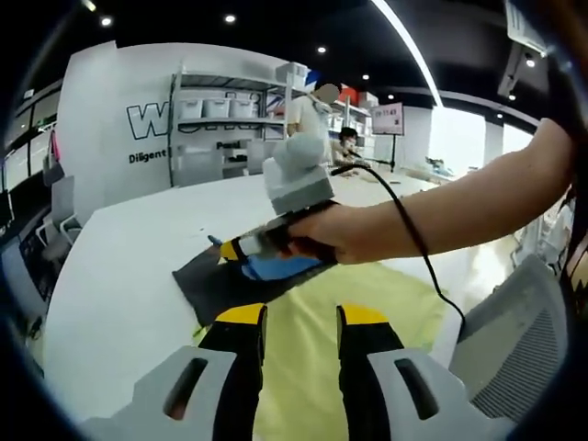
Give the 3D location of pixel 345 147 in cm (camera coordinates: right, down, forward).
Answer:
(56.5, -87.1, 218.7)

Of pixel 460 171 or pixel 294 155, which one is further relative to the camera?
pixel 460 171

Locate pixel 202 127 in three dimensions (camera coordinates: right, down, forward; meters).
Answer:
(-1.323, -1.274, 2.231)

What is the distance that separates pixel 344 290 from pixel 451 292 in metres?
0.223

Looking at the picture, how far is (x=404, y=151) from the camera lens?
185.21 inches

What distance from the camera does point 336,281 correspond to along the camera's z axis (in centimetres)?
32.3

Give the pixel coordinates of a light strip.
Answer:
(413, 47)

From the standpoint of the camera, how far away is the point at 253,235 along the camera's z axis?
8.26 inches

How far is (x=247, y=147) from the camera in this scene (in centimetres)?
213.4

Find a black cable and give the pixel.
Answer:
[411, 231]

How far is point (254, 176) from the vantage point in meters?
1.154

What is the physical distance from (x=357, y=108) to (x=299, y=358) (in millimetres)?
4494

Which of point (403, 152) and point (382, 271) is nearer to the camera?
point (382, 271)

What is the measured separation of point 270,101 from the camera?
2.805 meters

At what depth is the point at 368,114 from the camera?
156.62 inches

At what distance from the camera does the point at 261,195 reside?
79.0 cm

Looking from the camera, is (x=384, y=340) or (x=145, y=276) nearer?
(x=384, y=340)

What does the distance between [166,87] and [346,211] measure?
2.848 metres

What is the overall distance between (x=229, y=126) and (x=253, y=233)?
2864 millimetres
